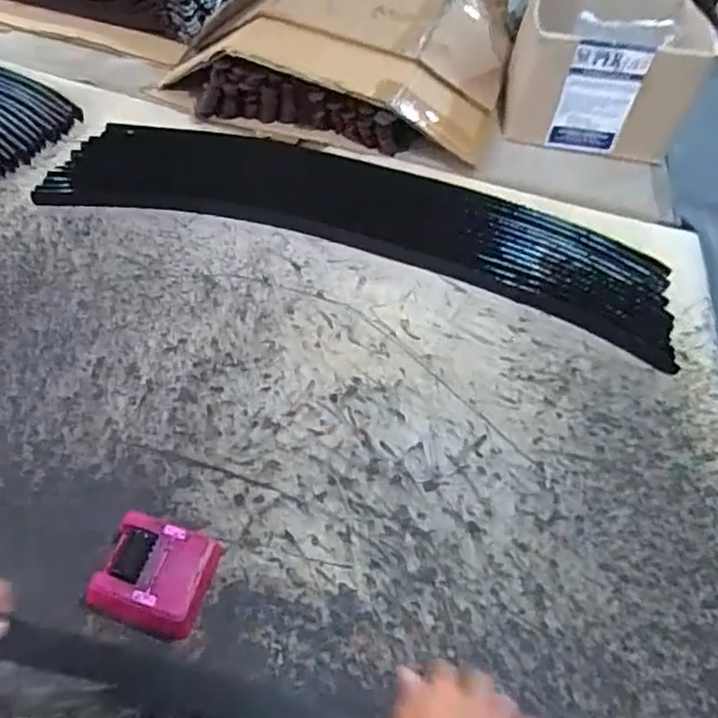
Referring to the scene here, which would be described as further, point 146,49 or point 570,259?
point 146,49

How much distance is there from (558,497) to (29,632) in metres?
0.612

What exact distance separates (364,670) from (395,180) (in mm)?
842

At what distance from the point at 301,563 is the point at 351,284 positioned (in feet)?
1.521

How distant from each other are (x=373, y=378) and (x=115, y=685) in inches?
18.94

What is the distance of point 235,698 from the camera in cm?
59.9

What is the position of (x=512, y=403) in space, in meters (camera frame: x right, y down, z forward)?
(0.212, 0.060, 0.881)

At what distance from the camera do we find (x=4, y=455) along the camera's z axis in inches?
27.71

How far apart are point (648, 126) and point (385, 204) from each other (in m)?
0.617

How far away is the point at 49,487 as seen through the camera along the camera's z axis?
27.20 inches

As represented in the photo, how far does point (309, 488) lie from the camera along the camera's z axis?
2.455 feet

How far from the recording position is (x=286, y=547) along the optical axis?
0.697m

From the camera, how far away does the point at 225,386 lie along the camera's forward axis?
819 mm

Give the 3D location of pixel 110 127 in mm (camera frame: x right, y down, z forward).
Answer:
(-477, -444, 1081)

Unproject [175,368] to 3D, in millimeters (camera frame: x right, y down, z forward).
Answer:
(-260, 12, 825)

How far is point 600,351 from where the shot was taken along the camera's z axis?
0.977 meters

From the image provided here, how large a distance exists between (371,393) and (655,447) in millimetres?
392

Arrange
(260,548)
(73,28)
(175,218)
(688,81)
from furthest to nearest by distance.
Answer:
(73,28), (688,81), (175,218), (260,548)

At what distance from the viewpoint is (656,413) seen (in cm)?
91.4

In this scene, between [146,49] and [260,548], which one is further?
[146,49]

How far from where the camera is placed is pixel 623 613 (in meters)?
0.722

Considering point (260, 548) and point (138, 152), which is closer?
point (260, 548)

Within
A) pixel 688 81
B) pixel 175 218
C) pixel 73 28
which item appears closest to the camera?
pixel 175 218
